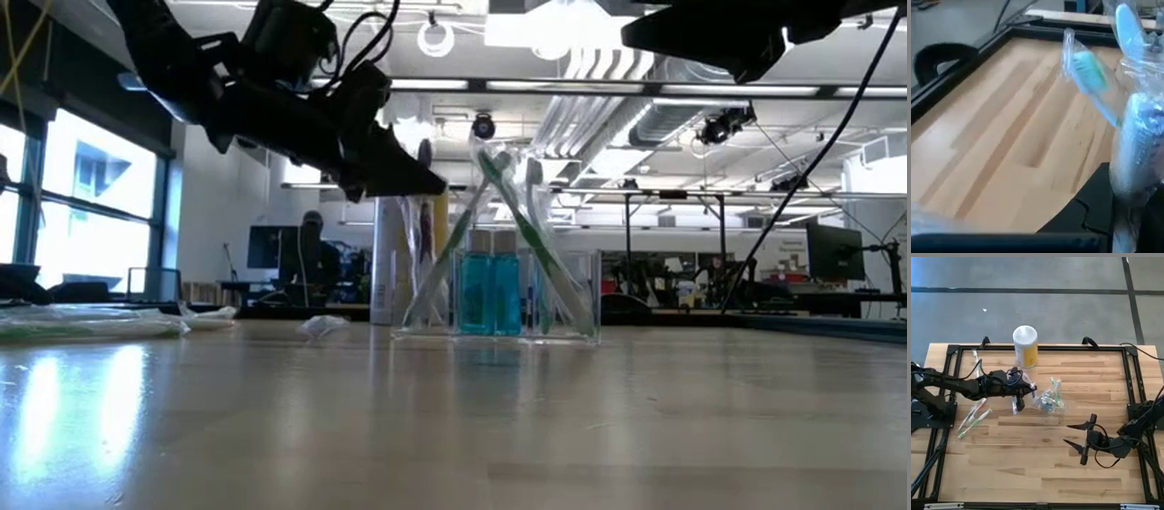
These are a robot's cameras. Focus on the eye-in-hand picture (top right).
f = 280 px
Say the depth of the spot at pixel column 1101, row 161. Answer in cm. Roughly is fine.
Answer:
about 31cm
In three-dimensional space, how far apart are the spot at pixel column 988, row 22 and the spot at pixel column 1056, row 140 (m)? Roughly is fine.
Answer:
about 3.15m
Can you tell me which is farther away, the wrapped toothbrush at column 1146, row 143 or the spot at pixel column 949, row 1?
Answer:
the spot at pixel column 949, row 1
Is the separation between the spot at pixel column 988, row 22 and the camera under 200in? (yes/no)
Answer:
yes
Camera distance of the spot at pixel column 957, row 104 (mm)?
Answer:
about 434mm
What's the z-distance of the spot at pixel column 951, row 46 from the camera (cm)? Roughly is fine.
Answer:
about 48cm
